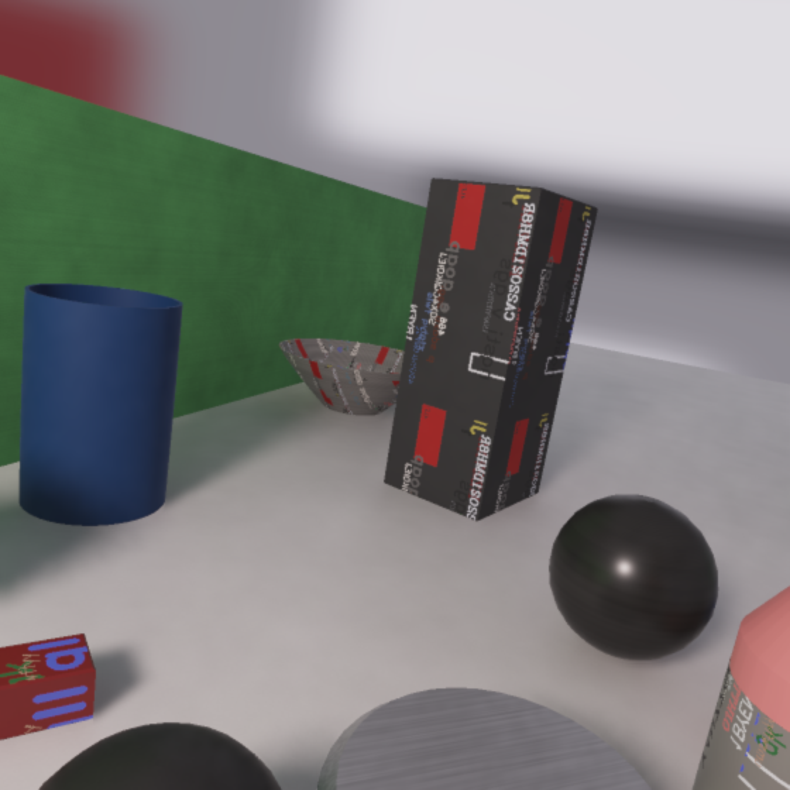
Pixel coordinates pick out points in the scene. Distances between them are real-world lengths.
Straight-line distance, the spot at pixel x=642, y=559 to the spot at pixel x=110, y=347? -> Roughly 24 centimeters
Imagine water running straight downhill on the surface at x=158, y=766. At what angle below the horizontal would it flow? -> Roughly 5 degrees
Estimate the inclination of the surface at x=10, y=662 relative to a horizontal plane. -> Roughly 0 degrees
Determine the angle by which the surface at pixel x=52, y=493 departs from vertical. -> Roughly 1 degree
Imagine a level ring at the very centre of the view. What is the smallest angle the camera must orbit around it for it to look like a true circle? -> Roughly 77 degrees
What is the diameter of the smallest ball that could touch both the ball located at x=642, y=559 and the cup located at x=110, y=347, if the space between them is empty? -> Roughly 20 centimeters
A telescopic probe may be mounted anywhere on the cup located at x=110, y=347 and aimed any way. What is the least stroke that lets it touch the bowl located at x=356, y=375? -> Roughly 19 centimeters
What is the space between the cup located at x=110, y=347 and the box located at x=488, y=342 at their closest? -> Roughly 14 centimeters
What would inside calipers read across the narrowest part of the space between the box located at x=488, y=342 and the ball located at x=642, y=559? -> Roughly 9 centimeters
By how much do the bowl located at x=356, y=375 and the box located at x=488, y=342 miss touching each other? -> Roughly 8 centimeters
